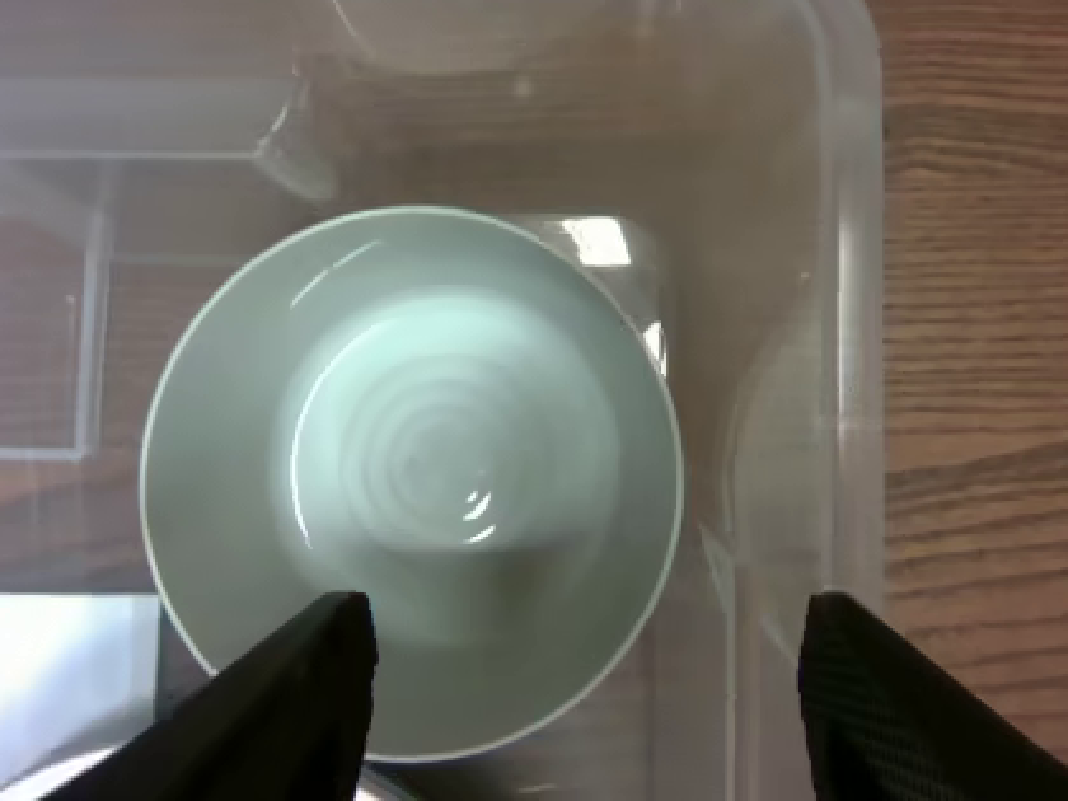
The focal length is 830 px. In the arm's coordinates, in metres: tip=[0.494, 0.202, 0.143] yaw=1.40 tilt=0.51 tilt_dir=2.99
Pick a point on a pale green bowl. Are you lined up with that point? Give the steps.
Pale green bowl: at (413, 458)
Spot straight below the gripper: (579, 512)
Offset right in the image ≈ -0.047 m
Offset up in the image ≈ 0.012 m
Image right, in the arm's axes = (cos(yaw), sin(yaw)) = (cos(1.40), sin(1.40)) = (0.170, 0.985)
Image up, in the arm's axes = (-sin(yaw), cos(yaw)) = (-0.985, 0.170)
Move = offset right * image right + offset up * image up = -0.047 * (0.170, 0.985) + 0.012 * (-0.985, 0.170) = (-0.020, -0.044) m
Goal = tip + move = (0.494, 0.202) + (-0.020, -0.044) = (0.474, 0.158) m
Distance to move = sqrt((-0.020)^2 + (-0.044)^2) = 0.048 m
Lined up (within 0.02 m)? 0.048 >= 0.02, so no
